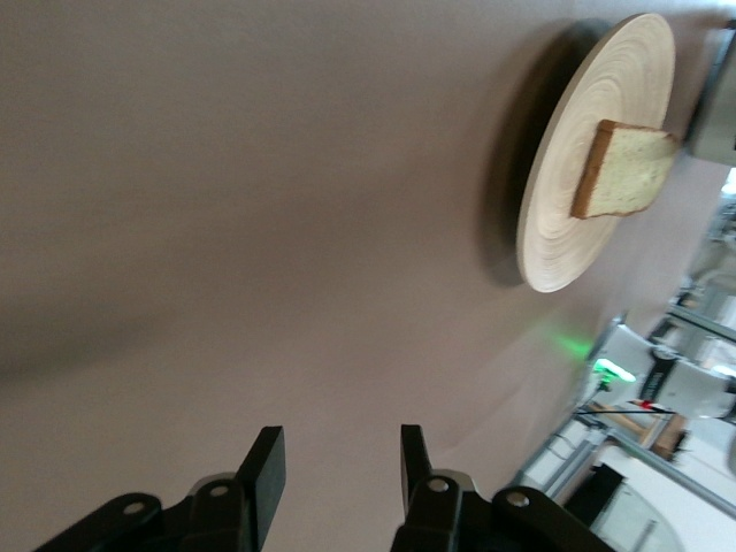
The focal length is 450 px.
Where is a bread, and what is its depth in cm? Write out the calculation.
Pixel: (629, 158)
Edge pixels: (612, 215), (642, 126)
Apparent span = sqrt((642 - 612)^2 + (215 - 126)^2) = 94 px
True span: about 11.1 cm
Depth = focal length * true span / apparent span = 450 * 11.1 / 94 = 53.1 cm
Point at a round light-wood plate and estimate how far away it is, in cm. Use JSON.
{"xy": [622, 83], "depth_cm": 46.4}
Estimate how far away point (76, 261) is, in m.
0.201
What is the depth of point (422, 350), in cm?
45.9
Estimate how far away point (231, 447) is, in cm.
32.1
